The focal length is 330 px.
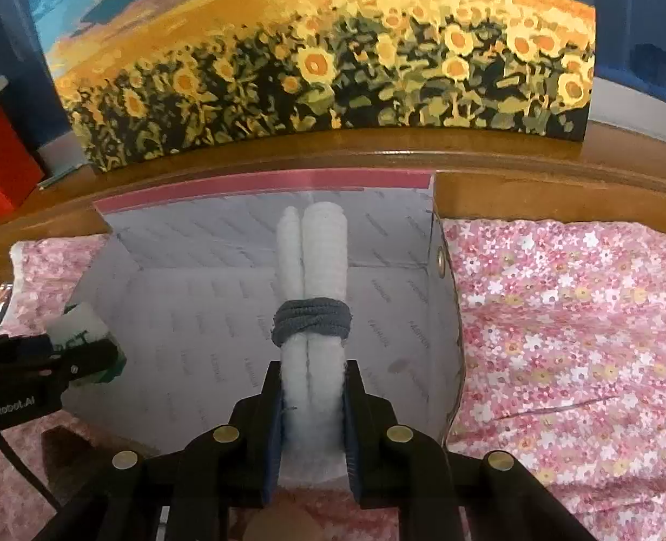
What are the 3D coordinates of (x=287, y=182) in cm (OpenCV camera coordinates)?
(-2.8, -5.4, 19.8)

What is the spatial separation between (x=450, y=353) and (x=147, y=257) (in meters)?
0.274

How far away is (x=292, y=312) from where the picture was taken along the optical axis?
0.114m

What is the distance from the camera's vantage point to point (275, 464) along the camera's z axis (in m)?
0.076

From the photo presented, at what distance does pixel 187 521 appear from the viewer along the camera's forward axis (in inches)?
1.79

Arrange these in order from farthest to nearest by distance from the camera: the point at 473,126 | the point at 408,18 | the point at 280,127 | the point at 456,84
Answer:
1. the point at 280,127
2. the point at 473,126
3. the point at 456,84
4. the point at 408,18

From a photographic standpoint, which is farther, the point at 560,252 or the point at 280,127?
the point at 280,127

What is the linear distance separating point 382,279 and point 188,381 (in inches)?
6.14

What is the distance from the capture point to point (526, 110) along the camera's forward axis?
202 mm

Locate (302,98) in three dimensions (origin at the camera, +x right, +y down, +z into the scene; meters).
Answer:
(-0.022, -0.133, 0.230)

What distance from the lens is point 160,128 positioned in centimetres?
25.8

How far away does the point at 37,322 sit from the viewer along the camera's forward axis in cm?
27.6

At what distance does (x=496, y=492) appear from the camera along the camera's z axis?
5.6 centimetres

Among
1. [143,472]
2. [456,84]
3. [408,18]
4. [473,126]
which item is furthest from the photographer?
[473,126]

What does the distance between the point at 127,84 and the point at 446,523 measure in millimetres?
350

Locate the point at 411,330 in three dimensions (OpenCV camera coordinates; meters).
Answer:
(0.051, 0.039, 0.208)

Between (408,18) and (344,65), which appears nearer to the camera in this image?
(408,18)

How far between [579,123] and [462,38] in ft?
0.387

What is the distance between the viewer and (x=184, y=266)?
282 mm

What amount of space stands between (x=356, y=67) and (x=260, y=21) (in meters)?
0.079

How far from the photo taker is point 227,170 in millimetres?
239

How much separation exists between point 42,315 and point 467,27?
19.99 inches

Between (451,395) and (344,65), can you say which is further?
(344,65)
